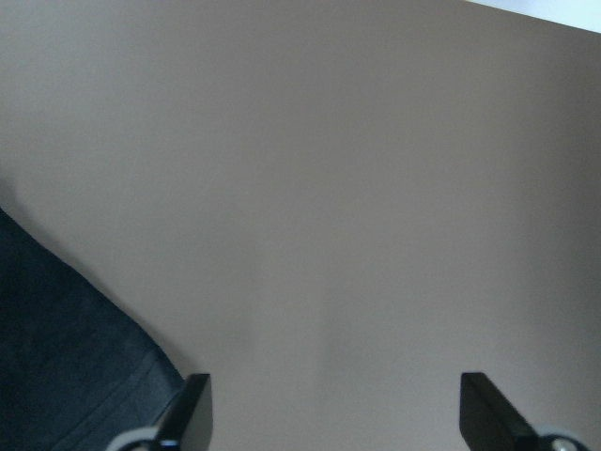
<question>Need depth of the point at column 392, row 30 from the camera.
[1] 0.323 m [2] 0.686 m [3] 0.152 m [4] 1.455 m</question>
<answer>1</answer>
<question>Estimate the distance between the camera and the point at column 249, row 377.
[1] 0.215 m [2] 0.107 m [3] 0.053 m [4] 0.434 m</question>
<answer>1</answer>
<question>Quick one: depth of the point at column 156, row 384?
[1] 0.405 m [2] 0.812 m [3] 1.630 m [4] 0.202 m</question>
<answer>4</answer>
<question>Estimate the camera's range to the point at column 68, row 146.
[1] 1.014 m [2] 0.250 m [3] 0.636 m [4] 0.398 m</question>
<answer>2</answer>
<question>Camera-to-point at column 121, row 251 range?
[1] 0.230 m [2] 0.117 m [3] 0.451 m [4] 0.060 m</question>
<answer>1</answer>
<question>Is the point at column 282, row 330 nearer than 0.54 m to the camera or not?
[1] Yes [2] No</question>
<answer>1</answer>
